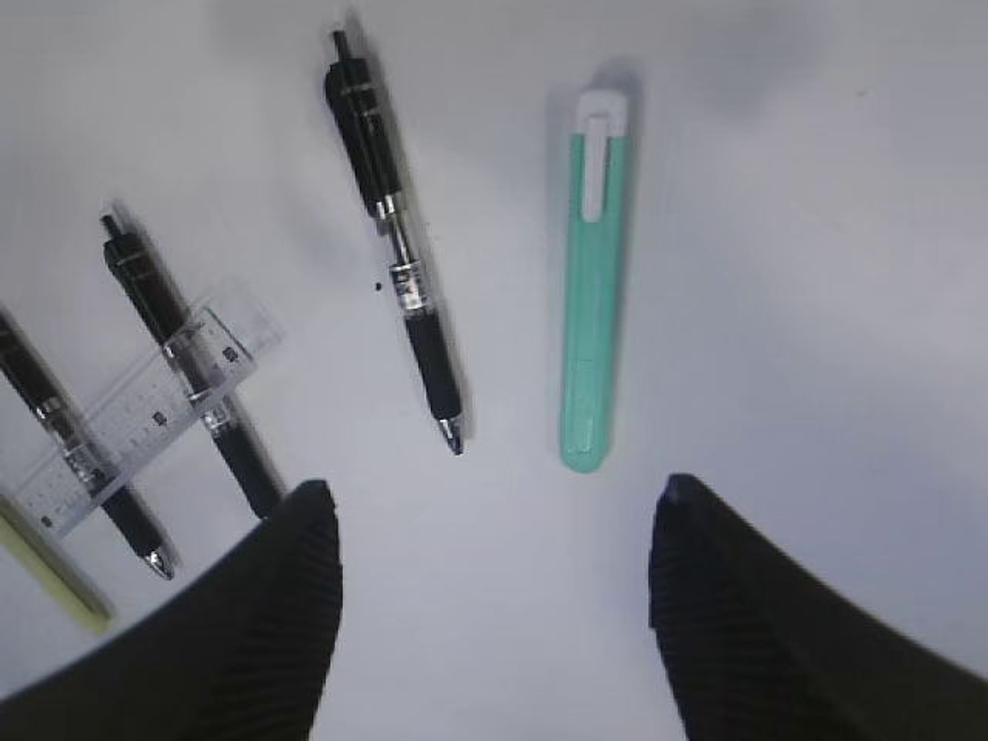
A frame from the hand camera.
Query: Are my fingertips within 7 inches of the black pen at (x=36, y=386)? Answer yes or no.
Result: No
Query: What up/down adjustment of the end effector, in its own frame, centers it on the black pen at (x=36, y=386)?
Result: Down: 3.1 inches
